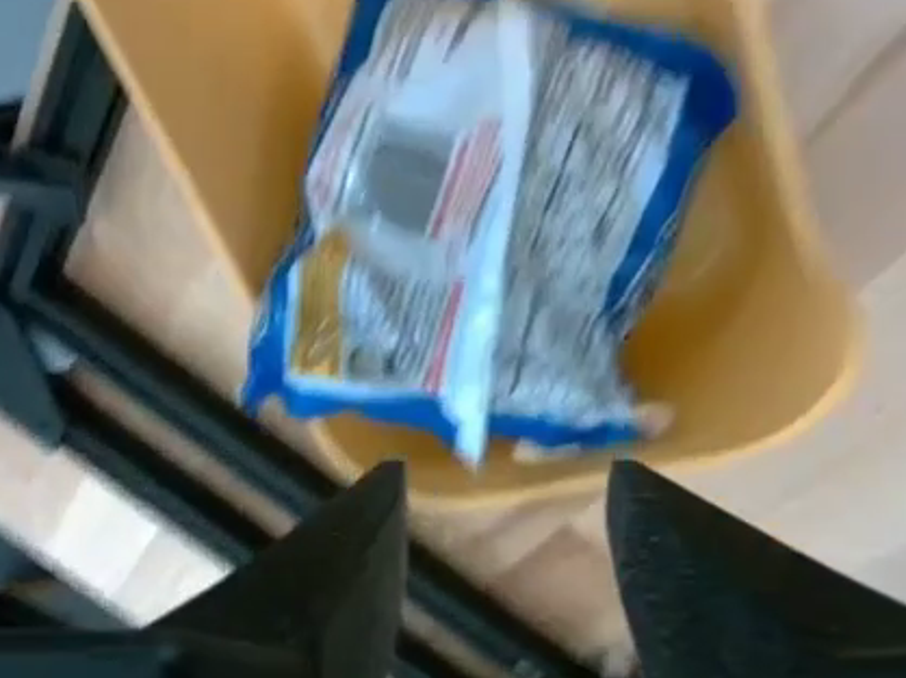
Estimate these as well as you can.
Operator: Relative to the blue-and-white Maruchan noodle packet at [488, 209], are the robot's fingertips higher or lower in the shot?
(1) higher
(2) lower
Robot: (2) lower
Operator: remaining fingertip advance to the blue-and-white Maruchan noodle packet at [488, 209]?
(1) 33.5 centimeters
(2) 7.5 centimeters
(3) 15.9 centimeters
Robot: (2) 7.5 centimeters
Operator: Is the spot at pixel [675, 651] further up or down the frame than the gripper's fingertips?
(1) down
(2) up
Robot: (1) down
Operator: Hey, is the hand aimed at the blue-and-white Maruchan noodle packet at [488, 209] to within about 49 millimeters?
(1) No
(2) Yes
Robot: (2) Yes
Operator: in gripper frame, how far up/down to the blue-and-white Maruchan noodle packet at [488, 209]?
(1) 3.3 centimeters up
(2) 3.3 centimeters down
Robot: (1) 3.3 centimeters up
